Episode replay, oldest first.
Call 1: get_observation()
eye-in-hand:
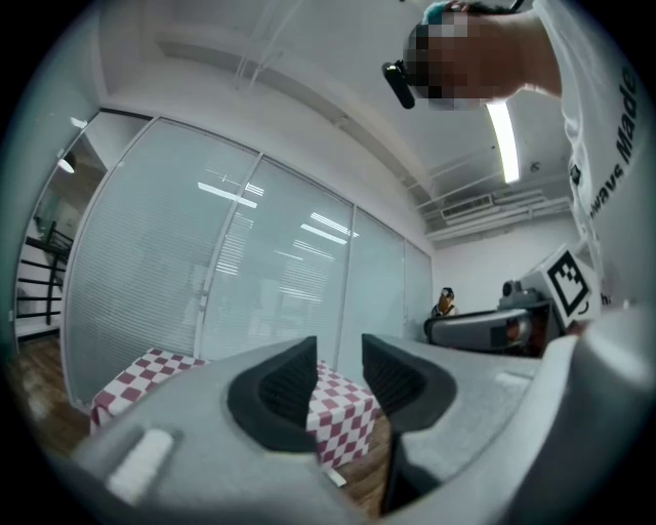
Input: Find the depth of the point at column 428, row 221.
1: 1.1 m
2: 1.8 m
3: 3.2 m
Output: 3
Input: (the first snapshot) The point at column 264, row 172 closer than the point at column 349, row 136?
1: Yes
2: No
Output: 1
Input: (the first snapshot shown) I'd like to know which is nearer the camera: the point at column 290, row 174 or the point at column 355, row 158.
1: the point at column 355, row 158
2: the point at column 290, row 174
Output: 2
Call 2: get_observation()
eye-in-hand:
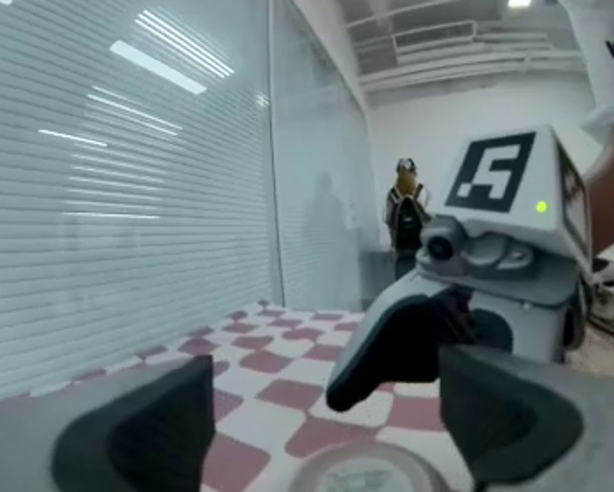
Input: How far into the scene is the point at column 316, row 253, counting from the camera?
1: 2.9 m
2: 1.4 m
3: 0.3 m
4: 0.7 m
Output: 2
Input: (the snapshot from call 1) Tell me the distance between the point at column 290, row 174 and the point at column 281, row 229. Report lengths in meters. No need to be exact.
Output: 0.6 m
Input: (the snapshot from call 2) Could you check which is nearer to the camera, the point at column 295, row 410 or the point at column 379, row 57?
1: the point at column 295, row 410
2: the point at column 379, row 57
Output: 1
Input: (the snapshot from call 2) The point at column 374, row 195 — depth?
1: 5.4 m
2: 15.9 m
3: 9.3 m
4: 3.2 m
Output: 4
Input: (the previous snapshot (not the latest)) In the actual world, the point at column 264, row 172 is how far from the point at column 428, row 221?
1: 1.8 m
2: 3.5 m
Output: 2
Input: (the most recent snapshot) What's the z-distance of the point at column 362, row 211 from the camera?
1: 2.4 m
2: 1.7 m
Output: 1
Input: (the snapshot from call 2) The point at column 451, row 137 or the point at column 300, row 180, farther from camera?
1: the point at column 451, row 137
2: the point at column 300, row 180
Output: 1
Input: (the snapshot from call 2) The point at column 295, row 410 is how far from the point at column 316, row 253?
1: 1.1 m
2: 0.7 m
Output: 1
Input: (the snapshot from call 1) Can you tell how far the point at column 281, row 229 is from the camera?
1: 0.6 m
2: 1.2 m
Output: 2
